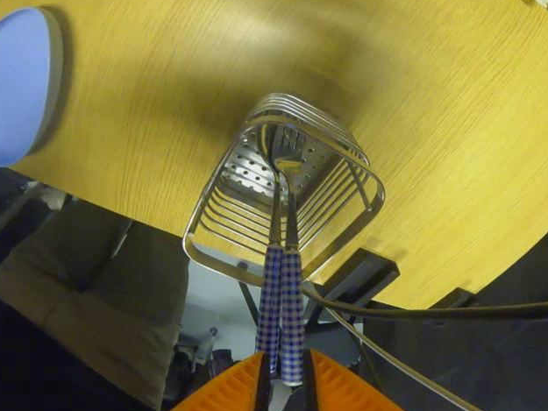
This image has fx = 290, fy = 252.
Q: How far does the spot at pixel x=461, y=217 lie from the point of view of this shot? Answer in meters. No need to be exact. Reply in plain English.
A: I'd say 0.25m.
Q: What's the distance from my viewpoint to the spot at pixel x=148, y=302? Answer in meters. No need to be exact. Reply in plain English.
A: I'd say 0.42m.
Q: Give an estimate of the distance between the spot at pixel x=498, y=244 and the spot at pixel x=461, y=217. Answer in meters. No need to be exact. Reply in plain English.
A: It's about 0.08m.
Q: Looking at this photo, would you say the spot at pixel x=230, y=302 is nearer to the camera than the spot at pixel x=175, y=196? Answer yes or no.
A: No
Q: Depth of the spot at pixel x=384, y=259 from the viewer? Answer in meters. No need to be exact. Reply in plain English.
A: Estimated at 0.28m.
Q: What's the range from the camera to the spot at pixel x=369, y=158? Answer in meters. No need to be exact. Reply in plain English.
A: Its depth is about 0.23m.
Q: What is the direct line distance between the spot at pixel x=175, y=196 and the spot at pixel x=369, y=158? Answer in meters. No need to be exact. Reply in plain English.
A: Somewhere around 0.18m.
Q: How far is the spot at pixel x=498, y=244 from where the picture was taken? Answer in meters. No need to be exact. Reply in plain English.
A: It's about 0.26m away.
